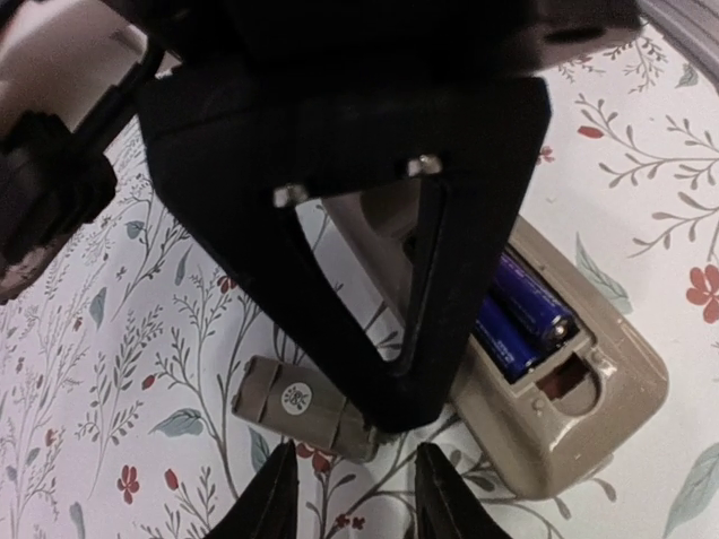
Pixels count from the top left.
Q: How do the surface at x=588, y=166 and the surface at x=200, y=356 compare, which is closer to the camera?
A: surface at x=588, y=166
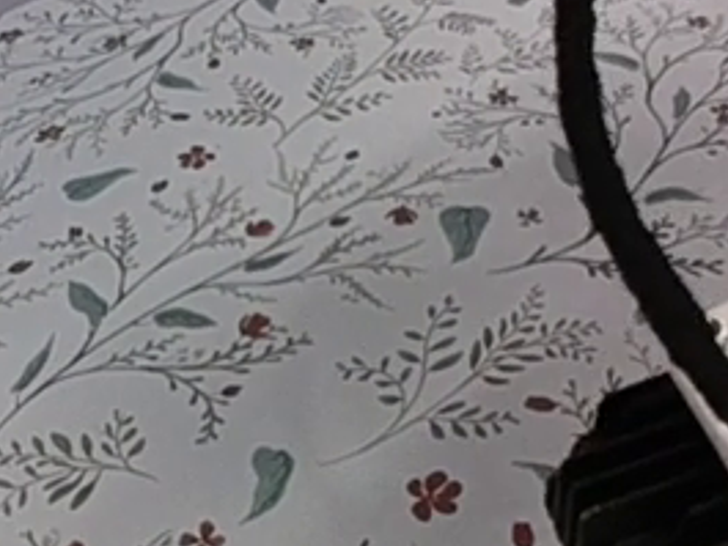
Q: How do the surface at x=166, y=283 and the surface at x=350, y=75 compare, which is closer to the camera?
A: surface at x=166, y=283
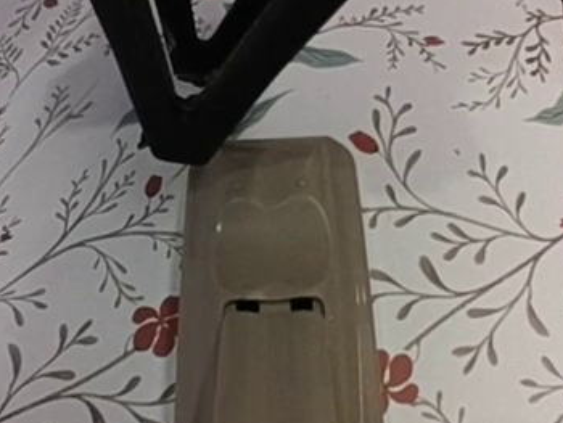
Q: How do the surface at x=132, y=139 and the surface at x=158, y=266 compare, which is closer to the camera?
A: surface at x=158, y=266
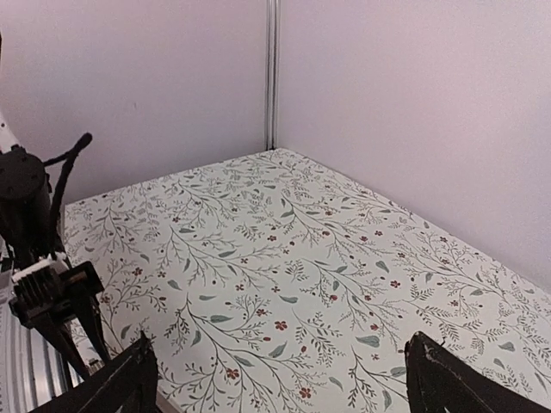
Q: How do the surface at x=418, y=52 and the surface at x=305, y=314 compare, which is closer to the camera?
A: surface at x=305, y=314
